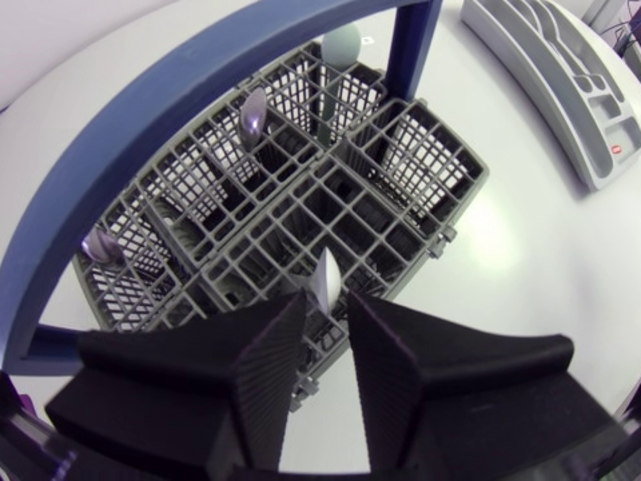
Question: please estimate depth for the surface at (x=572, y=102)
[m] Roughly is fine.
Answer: About 0.29 meters.

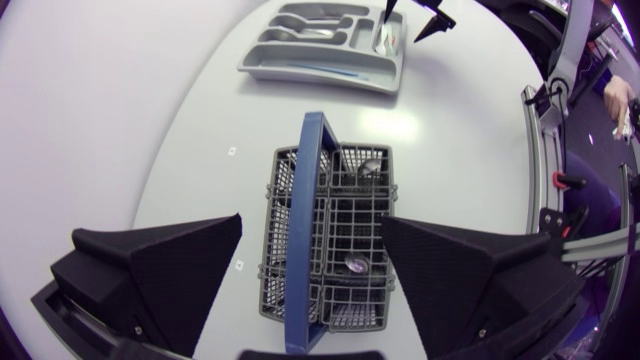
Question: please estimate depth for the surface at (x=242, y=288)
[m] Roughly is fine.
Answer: About 0.36 meters.

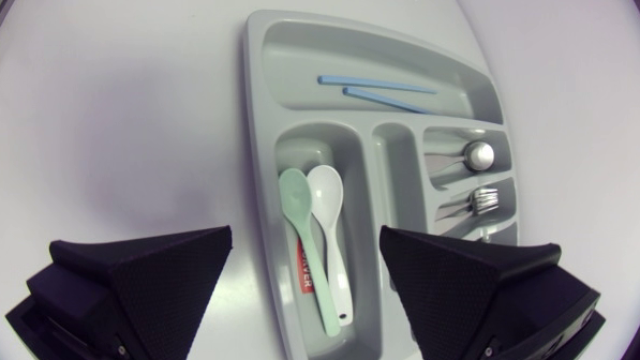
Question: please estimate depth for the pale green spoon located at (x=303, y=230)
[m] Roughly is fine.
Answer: About 0.17 meters.

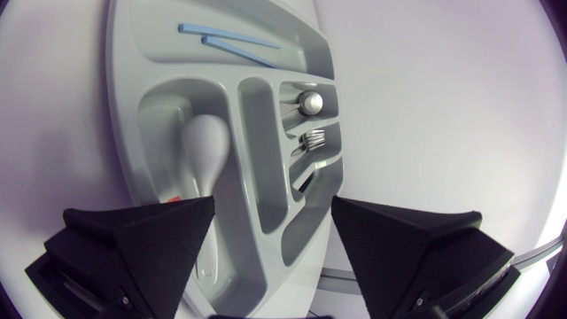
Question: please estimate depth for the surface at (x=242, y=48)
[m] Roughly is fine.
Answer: About 0.19 meters.

